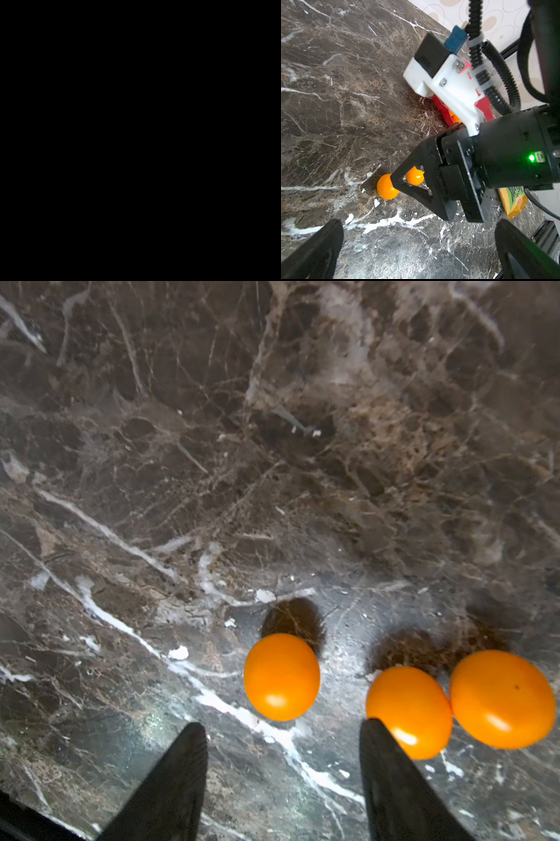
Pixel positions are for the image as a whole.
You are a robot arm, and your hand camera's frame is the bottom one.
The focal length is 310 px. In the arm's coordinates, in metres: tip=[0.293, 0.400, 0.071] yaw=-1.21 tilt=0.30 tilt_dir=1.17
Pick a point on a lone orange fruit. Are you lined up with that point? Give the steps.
Lone orange fruit: pixel (283, 677)
Where the gripper would land: (302, 674)
Offset right in the picture ≈ -0.008 m
Offset up in the picture ≈ 0.000 m
Picture right, in the arm's axes = (cos(yaw), sin(yaw)) = (cos(-1.21), sin(-1.21)) = (0.353, -0.936)
Picture up, in the arm's axes = (-sin(yaw), cos(yaw)) = (0.936, 0.353)
Move = offset right * picture right + offset up * picture up = -0.008 * (0.353, -0.936) + 0.000 * (0.936, 0.353) = (-0.003, 0.007) m
Goal = tip + move = (0.293, 0.400) + (-0.003, 0.007) = (0.290, 0.407) m
Length of the move = sqrt((-0.003)^2 + 0.007^2) = 0.008 m
Lined up (within 0.02 m)? 0.008 < 0.02, so yes
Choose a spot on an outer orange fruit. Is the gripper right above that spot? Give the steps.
Outer orange fruit: pixel (501, 699)
Where the gripper would land: (302, 674)
Offset right in the picture ≈ 0.069 m
Offset up in the picture ≈ 0.003 m
Picture right, in the arm's axes = (cos(yaw), sin(yaw)) = (cos(-1.21), sin(-1.21)) = (0.353, -0.936)
Picture up, in the arm's axes = (-sin(yaw), cos(yaw)) = (0.936, 0.353)
Move = offset right * picture right + offset up * picture up = 0.069 * (0.353, -0.936) + 0.003 * (0.936, 0.353) = (0.027, -0.064) m
Goal = tip + move = (0.293, 0.400) + (0.027, -0.064) = (0.320, 0.336) m
Length of the move = sqrt(0.027^2 + (-0.064)^2) = 0.069 m
Lined up (within 0.02 m)? 0.069 >= 0.02, so no
